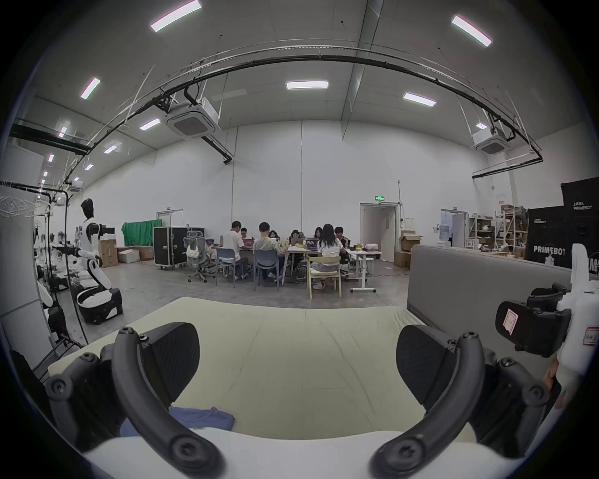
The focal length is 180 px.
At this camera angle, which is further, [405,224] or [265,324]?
[405,224]

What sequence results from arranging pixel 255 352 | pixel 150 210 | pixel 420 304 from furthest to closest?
pixel 150 210
pixel 420 304
pixel 255 352

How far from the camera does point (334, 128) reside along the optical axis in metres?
5.846

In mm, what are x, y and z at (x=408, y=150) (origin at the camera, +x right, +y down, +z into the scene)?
(4382, -3600, 5659)

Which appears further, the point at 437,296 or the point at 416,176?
the point at 416,176

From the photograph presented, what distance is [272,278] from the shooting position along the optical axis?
13.486 ft

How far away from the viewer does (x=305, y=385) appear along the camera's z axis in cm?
55.4

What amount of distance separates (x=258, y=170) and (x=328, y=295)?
513.1 centimetres

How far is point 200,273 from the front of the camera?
3732mm

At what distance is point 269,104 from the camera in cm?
488.5

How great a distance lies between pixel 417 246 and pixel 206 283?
3.923 meters

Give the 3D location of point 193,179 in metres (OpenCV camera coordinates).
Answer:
(-4.416, -2.539, 6.268)

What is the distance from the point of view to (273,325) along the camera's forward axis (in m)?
1.061

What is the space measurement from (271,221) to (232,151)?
3.275 m

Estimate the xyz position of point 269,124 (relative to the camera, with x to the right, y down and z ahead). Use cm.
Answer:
(-118.7, -460.9, 600.8)

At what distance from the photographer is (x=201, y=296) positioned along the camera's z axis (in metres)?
2.741

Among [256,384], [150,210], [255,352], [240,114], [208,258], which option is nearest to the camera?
[256,384]

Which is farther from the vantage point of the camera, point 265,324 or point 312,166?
point 312,166

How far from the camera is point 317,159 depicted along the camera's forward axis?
5.952 meters

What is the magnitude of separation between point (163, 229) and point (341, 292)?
506.8 cm

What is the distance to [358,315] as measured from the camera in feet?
3.888

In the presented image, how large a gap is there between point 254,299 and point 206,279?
5.953ft

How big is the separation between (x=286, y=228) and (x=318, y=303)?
3785 millimetres
